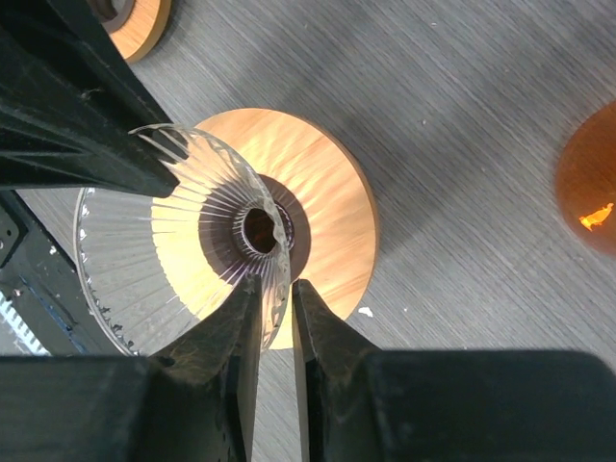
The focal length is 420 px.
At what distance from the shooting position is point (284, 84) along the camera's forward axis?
278 millimetres

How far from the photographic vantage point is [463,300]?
0.270m

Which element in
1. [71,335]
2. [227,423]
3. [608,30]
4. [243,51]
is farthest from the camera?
[71,335]

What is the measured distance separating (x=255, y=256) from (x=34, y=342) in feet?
1.184

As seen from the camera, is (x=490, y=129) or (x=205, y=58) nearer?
(x=490, y=129)

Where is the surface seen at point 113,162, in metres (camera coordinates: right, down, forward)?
(-0.064, -0.023, 0.133)

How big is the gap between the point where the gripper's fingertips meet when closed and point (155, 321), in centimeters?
6.2

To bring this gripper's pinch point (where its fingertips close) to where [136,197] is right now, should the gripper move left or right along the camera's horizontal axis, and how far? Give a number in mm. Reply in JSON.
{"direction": "left", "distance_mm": 60}

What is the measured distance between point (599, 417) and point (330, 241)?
157 mm

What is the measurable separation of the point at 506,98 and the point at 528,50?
0.026 m

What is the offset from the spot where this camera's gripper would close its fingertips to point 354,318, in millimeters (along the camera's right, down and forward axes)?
(44, 42, 149)

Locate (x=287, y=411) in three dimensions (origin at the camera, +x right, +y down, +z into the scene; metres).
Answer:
(-0.017, 0.147, 0.336)

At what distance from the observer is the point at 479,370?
0.113 ft

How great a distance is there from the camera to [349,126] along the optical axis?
27.0 cm

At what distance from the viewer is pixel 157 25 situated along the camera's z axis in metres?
0.276

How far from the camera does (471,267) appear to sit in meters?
0.264

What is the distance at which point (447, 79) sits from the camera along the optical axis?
9.68 inches

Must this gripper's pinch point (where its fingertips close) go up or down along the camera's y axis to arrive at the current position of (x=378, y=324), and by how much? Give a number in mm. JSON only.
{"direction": "down", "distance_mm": 46}

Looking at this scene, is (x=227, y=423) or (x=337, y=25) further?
(x=337, y=25)

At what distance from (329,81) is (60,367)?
0.260m

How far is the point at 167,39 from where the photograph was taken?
0.298 metres

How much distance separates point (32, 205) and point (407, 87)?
35.4 centimetres

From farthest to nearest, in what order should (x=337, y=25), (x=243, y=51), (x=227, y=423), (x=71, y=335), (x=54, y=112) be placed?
(x=71, y=335)
(x=243, y=51)
(x=337, y=25)
(x=54, y=112)
(x=227, y=423)

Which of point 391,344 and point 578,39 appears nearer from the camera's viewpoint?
point 578,39

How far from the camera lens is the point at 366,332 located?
0.976 ft

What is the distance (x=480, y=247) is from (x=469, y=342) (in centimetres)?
6.4

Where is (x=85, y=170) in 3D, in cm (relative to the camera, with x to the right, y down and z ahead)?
(-7.7, -2.1, 13.9)
